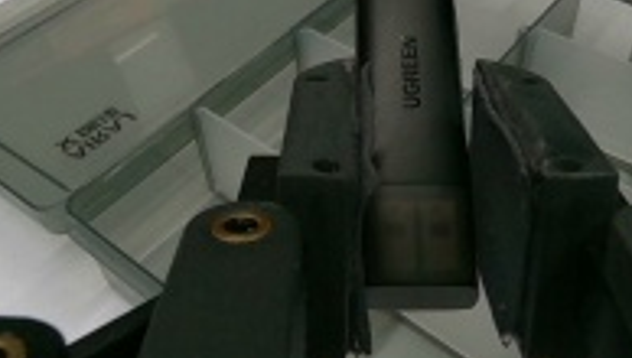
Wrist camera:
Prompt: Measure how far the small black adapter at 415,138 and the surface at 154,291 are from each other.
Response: about 4.1 inches

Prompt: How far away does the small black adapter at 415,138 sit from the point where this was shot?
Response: about 4.1 inches

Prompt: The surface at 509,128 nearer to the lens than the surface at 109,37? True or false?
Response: true

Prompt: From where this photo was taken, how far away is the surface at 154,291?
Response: about 7.2 inches

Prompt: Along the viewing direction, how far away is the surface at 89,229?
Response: about 7.6 inches

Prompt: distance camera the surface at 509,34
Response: about 9.5 inches

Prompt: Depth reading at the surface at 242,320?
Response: about 2.4 inches

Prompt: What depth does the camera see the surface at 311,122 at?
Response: about 3.6 inches

